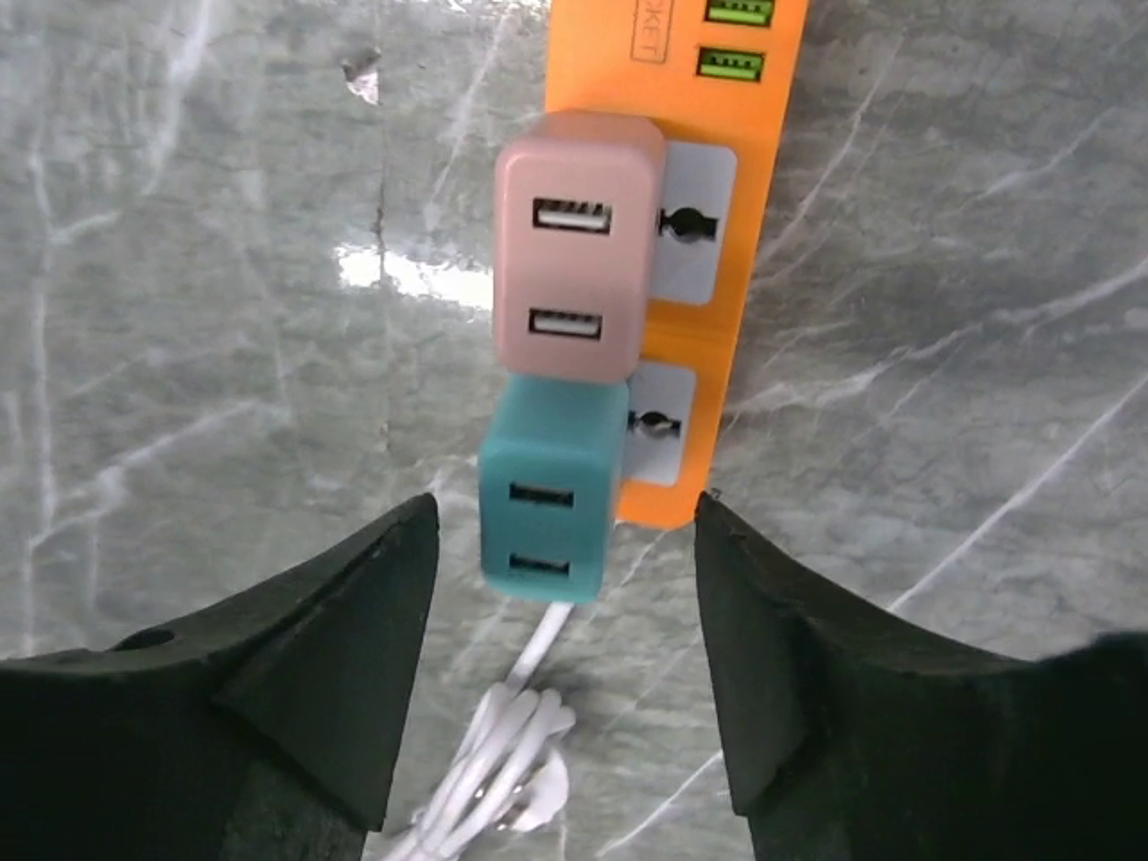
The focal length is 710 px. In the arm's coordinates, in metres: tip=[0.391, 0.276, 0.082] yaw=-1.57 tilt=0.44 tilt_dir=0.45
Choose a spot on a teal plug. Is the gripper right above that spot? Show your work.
Teal plug: at (556, 438)
Spot straight below the gripper: (562, 514)
Error right in the image: about 0.001 m
Error up in the image: about 0.022 m
Image right, in the arm's axes = (cos(yaw), sin(yaw)) = (cos(-1.57), sin(-1.57)) = (0.001, -1.000)
Image up, in the arm's axes = (-sin(yaw), cos(yaw)) = (1.000, 0.001)
Move = error right * image right + error up * image up = 0.001 * (0.001, -1.000) + 0.022 * (1.000, 0.001) = (0.022, -0.001) m
Goal = tip + move = (0.391, 0.276) + (0.022, -0.001) = (0.413, 0.275) m
Length of the move = sqrt(0.022^2 + (-0.001)^2) = 0.022 m
Lined up (within 0.02 m)? 0.022 >= 0.02, so no
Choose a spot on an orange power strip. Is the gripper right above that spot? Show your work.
Orange power strip: at (704, 67)
Spot straight below the gripper: (562, 514)
Error right in the image: about 0.021 m
Error up in the image: about 0.084 m
Image right, in the arm's axes = (cos(yaw), sin(yaw)) = (cos(-1.57), sin(-1.57)) = (0.001, -1.000)
Image up, in the arm's axes = (-sin(yaw), cos(yaw)) = (1.000, 0.001)
Move = error right * image right + error up * image up = 0.021 * (0.001, -1.000) + 0.084 * (1.000, 0.001) = (0.084, -0.021) m
Goal = tip + move = (0.391, 0.276) + (0.084, -0.021) = (0.475, 0.255) m
Length of the move = sqrt(0.084^2 + (-0.021)^2) = 0.087 m
Lined up (within 0.02 m)? 0.087 >= 0.02, so no
